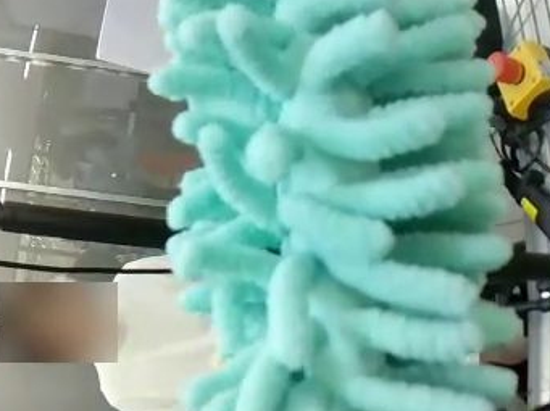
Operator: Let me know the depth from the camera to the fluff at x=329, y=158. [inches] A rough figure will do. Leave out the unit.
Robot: 4
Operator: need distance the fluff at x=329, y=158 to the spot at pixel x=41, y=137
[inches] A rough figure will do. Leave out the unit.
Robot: 104
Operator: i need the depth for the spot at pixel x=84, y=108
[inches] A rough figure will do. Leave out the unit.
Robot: 103
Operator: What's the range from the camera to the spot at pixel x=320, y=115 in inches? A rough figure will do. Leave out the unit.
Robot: 4
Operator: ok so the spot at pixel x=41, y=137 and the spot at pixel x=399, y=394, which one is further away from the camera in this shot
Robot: spot at pixel x=41, y=137
